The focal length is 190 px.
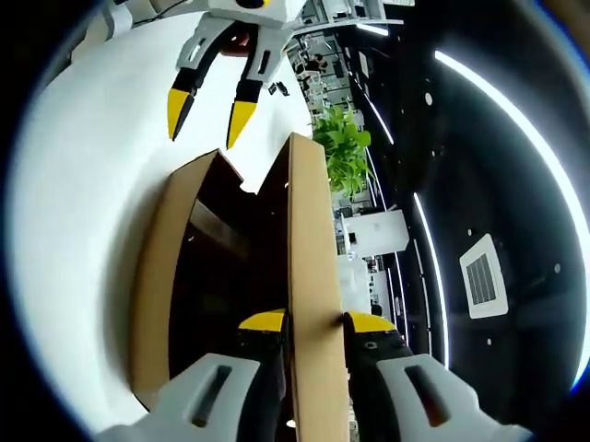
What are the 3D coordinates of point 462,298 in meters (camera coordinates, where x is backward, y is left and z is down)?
(-2.460, -2.735, 1.329)

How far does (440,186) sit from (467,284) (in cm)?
186.0

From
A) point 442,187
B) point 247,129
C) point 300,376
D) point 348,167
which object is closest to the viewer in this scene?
point 300,376

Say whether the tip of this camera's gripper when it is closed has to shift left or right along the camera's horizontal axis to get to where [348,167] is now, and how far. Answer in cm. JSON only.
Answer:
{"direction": "right", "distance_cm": 12.8}

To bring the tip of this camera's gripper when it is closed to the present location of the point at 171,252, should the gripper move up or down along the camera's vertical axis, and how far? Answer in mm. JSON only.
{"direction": "up", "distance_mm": 31}

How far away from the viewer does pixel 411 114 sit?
10.613 ft

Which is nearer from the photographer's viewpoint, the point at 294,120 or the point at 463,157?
the point at 294,120

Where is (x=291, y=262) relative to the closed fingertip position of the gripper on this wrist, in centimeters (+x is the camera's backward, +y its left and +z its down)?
(0.7, 2.2, -3.1)

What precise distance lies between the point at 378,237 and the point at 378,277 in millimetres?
1107

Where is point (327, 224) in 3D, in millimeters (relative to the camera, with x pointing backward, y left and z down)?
(-153, -15, 0)

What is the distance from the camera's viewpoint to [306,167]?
179 mm

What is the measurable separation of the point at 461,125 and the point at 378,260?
3.786 metres

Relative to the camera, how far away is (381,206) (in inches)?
183.62

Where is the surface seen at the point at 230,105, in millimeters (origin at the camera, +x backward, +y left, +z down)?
(-379, 193, -291)

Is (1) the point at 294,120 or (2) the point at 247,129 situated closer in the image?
(2) the point at 247,129

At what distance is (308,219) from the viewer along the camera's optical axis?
146 mm

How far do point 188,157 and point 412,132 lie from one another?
443.4 cm

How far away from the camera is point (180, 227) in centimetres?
14.6

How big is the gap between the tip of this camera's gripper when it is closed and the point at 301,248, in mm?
43

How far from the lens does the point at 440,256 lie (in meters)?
3.273

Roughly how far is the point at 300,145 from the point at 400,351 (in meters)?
0.196

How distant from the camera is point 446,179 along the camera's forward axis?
9.060 ft

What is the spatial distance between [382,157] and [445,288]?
361.4cm

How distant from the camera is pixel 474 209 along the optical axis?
7.044 ft

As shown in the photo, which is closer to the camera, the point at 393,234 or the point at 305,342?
the point at 305,342

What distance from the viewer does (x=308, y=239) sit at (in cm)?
13.6

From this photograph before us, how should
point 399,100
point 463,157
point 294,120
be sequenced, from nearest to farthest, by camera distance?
point 294,120, point 463,157, point 399,100
